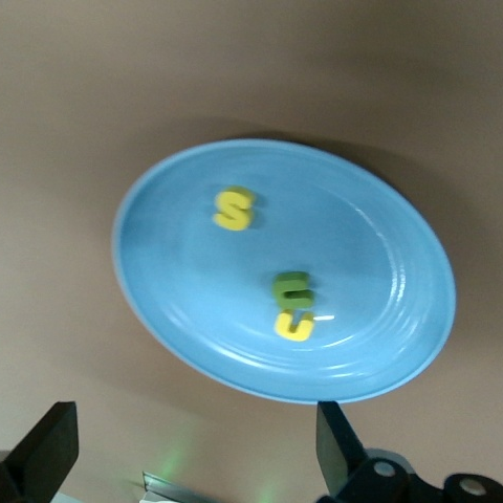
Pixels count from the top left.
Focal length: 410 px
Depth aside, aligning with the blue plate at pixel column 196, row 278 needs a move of 8 mm to the left and 38 mm up.
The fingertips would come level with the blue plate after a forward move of 109 mm.
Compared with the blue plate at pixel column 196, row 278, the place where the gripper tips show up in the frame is lower.
